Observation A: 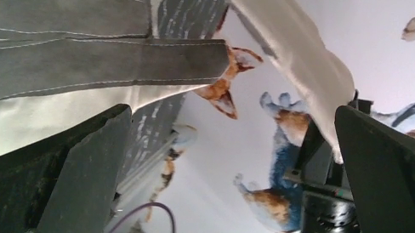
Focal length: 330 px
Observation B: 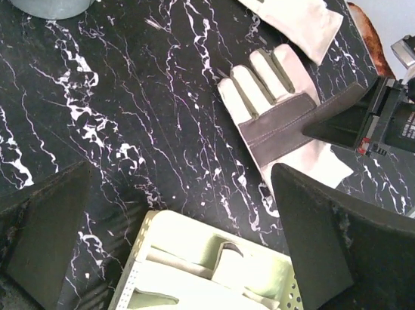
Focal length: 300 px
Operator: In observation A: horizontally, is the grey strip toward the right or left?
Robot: left
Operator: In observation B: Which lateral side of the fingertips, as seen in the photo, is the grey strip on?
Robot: right
